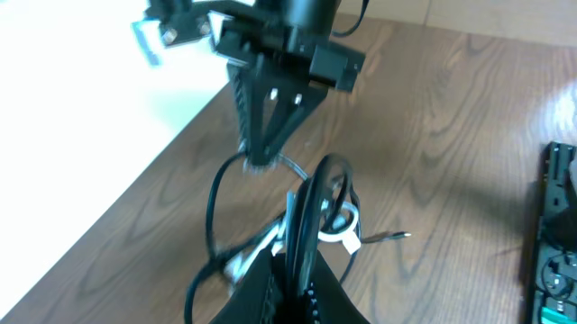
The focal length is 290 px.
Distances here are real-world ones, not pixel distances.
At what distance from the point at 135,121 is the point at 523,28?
959mm

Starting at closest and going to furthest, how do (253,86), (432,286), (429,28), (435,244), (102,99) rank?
(253,86) → (432,286) → (435,244) → (102,99) → (429,28)

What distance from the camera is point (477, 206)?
515 mm

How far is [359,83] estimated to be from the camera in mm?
742

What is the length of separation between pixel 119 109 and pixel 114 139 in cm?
6.0

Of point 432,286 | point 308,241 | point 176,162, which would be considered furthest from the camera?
point 176,162

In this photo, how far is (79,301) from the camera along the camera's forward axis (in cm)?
50.7

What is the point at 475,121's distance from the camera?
2.049ft

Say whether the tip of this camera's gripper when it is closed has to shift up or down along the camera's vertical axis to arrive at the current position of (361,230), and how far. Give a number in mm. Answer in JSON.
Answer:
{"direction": "down", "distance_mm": 88}

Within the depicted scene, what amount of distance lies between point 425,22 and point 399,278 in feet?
2.424

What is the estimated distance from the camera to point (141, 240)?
22.12 inches

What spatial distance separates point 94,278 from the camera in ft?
1.735

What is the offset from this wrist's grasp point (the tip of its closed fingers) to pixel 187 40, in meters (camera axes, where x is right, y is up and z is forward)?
(-0.053, 0.098, 0.058)

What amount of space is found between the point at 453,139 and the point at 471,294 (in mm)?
305

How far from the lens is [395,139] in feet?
2.052

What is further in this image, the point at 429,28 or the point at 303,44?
the point at 429,28

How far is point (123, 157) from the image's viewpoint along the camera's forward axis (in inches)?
23.94

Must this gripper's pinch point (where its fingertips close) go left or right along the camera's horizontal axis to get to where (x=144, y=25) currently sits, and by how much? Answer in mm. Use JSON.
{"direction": "left", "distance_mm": 72}

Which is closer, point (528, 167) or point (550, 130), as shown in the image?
point (528, 167)

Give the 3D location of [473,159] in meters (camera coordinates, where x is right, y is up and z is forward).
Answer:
(0.360, 0.005, 0.571)

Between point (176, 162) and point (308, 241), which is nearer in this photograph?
point (308, 241)

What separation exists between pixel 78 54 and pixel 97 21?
2.53 inches

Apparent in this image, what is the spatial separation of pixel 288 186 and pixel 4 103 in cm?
46.1

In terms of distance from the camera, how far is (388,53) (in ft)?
2.617

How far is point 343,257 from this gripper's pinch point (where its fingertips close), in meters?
0.429

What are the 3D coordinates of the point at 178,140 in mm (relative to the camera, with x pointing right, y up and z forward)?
(-271, 52, 706)

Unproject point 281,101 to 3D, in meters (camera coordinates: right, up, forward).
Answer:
(-0.006, 0.044, 0.213)
